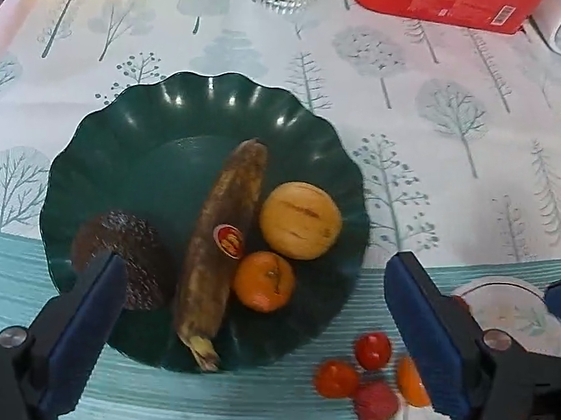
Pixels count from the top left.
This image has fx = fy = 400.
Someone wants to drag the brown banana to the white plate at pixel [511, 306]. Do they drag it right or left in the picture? Right.
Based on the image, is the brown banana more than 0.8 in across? Yep.
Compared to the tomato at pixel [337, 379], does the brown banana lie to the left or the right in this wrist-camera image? Left.
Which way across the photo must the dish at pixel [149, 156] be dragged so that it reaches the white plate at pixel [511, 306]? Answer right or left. Right.
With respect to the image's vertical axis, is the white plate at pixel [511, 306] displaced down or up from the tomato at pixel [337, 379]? Up.
